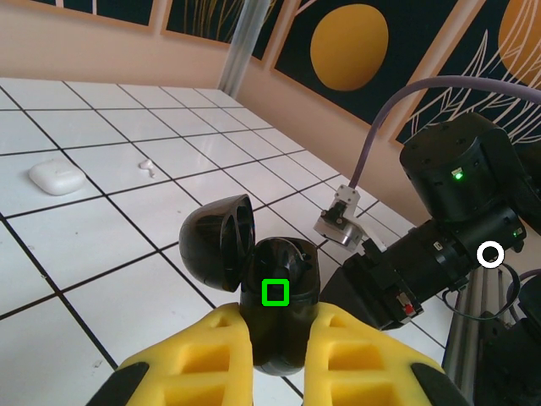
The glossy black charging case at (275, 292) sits 7.8 cm from the camera.
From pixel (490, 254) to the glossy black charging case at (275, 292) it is 26.4 cm.
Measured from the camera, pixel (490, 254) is 27.0 cm away.
